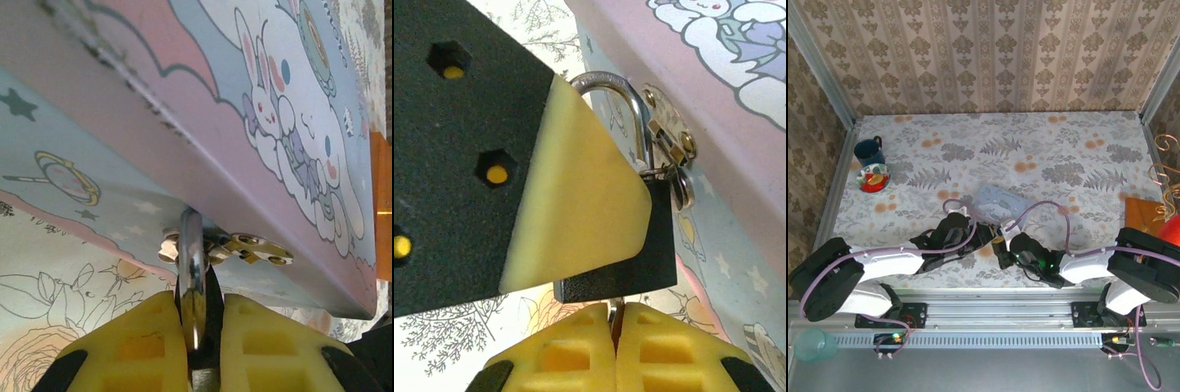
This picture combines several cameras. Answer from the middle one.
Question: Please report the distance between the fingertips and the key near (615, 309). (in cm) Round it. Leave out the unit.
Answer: 1

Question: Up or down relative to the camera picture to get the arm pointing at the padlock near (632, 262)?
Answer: up

